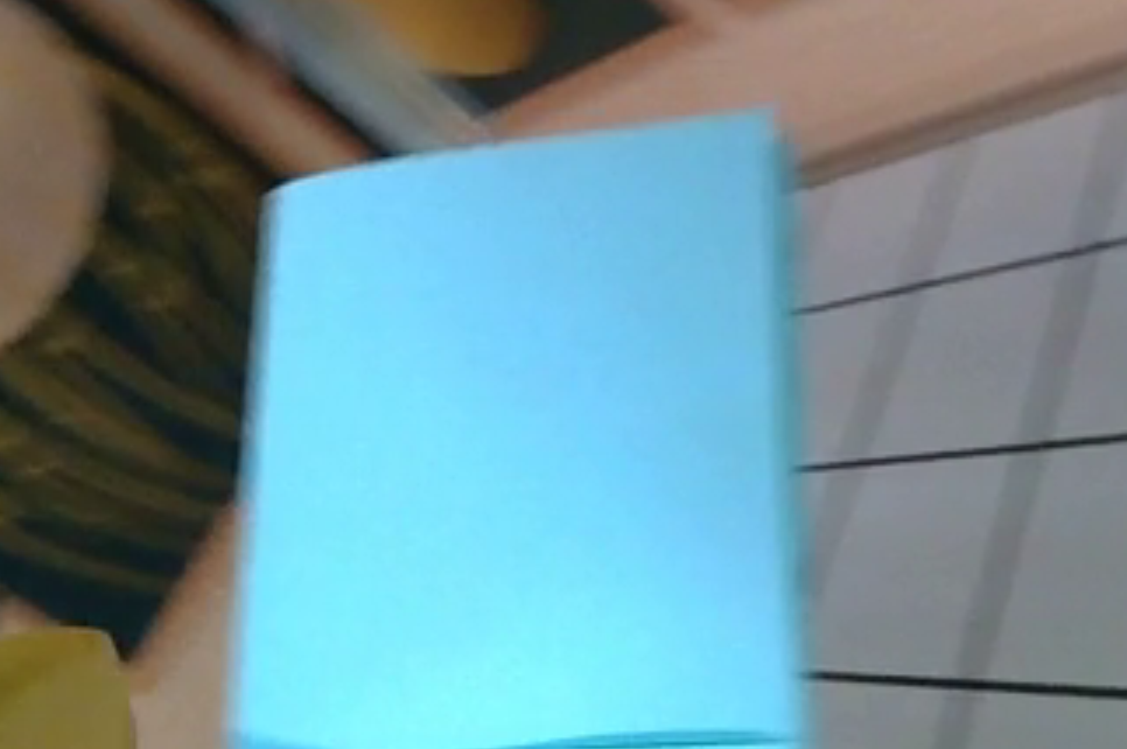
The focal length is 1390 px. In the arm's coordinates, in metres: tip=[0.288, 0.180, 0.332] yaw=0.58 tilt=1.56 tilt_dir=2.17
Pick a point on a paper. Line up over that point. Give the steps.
Paper: pixel (526, 453)
Going straight down, the gripper lands: below the picture
Offset right in the picture ≈ -0.062 m
Offset up in the picture ≈ 0.109 m
Picture right, in the arm's axes = (cos(yaw), sin(yaw)) = (cos(0.58), sin(0.58)) = (0.836, 0.548)
Picture up, in the arm's axes = (-sin(yaw), cos(yaw)) = (-0.548, 0.836)
Move = offset right × picture right + offset up × picture up = -0.062 × (0.836, 0.548) + 0.109 × (-0.548, 0.836) = (-0.112, 0.057) m
Target = tip + move = (0.288, 0.180) + (-0.112, 0.057) = (0.176, 0.237) m
Length of the move = √((-0.112)² + 0.057²) = 0.126 m
Already lined up (within 0.02 m)? 0.126 ≥ 0.02, so no
